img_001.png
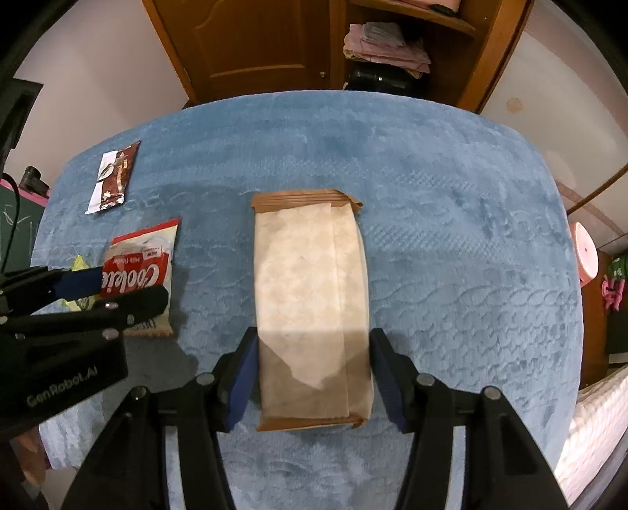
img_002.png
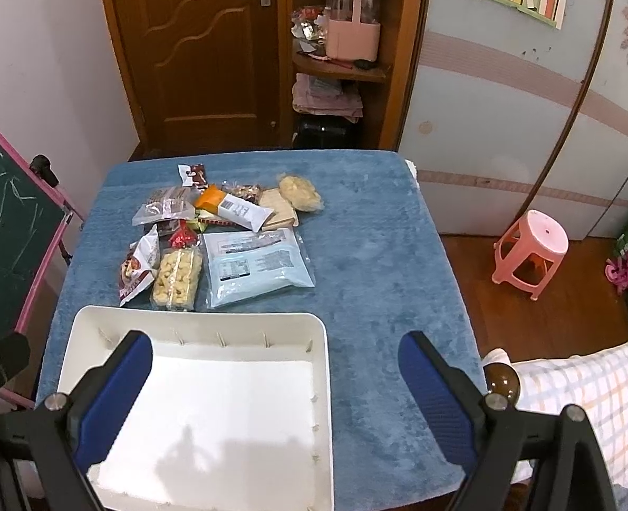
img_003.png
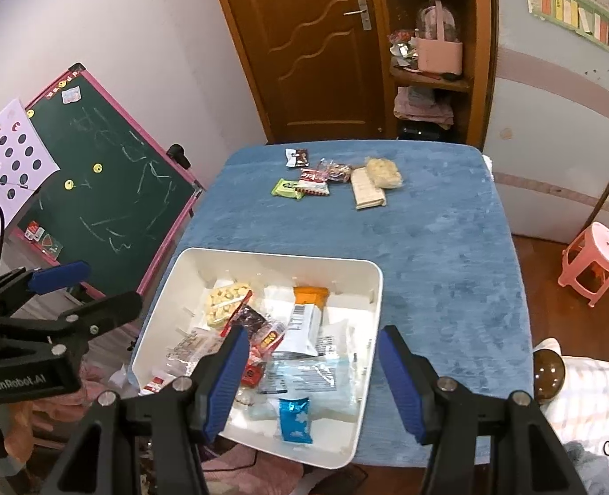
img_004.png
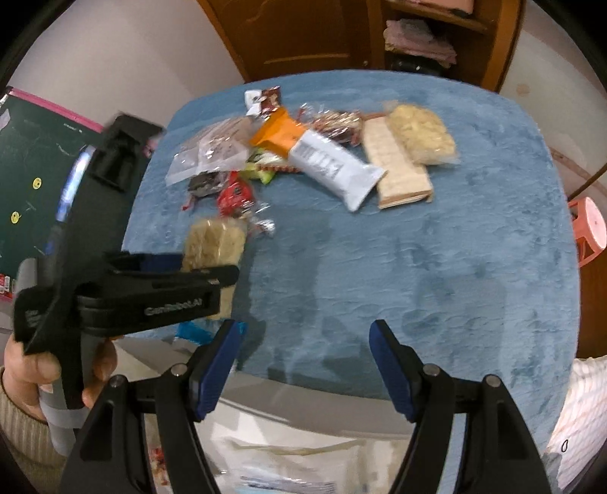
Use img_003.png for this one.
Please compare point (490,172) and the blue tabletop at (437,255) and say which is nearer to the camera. blue tabletop at (437,255)
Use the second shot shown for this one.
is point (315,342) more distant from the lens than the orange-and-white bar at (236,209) No
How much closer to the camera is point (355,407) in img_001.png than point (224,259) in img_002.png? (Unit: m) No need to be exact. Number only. 0.37
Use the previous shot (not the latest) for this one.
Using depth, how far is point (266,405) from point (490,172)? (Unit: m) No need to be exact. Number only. 0.64
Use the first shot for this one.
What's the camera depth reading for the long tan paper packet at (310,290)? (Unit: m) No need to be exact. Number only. 0.11
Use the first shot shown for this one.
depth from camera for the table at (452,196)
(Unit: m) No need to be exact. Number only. 0.14
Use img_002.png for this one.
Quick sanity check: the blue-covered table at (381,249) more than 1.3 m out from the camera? No
